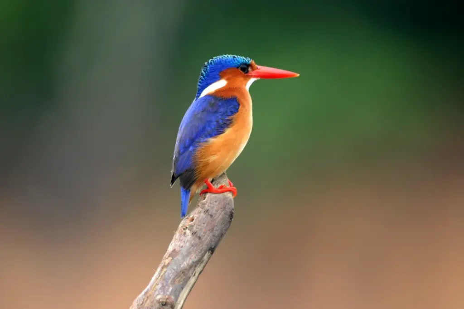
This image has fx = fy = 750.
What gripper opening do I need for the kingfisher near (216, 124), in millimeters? 41 mm
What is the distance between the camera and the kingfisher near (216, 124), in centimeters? 45.0 cm
